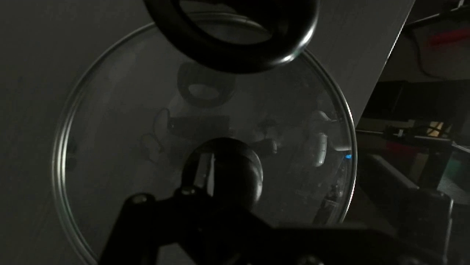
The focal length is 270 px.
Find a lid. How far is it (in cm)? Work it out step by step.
Location: (154, 104)
Endpoints: (53, 155), (347, 105)
Span in pixels = sqrt((347 - 53)^2 + (155 - 105)^2) = 298 px
Real span ≈ 24.6 cm
Distance = focal length * real span / span in pixels = 270 * 24.6 / 298 = 22.3 cm
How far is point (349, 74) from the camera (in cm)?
24.9
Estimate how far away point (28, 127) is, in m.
0.21
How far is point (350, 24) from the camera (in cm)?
24.5
